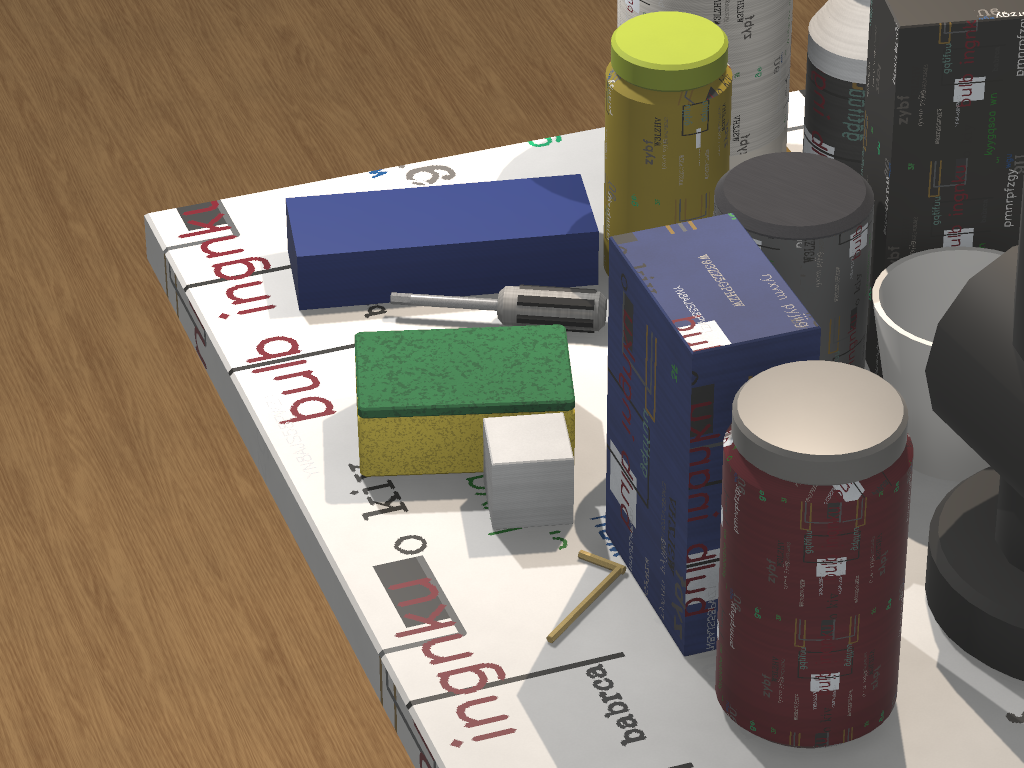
* **the jar at [664, 122] depth:** 1.82 m
* **depth reading for the box at [681, 397]:** 1.58 m
* **the block at [441, 240] → the jar at [664, 122] length:** 0.13 m
* **distance between the screwdriver at [528, 306] and the box at [681, 397]:** 0.28 m
* **the spot at [721, 326] or the block at [441, 240] in front:** The spot at [721, 326]
